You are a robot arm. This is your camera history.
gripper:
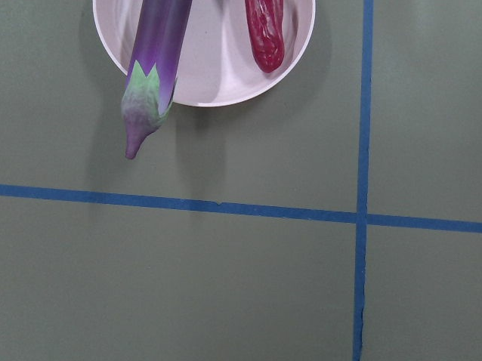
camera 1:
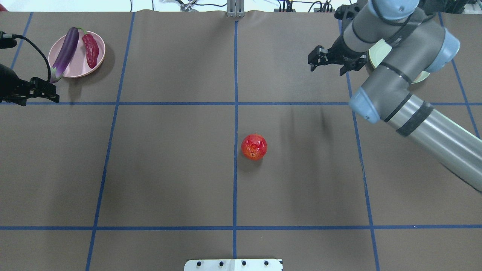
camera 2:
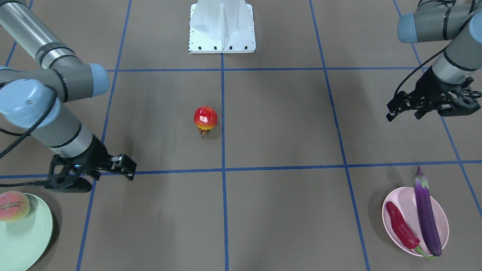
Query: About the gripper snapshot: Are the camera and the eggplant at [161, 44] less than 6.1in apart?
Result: Nope.
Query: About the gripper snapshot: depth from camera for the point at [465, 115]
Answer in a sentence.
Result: The depth is 13.6in.
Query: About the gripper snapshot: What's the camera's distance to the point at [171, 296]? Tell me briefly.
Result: Estimated at 12.2in.
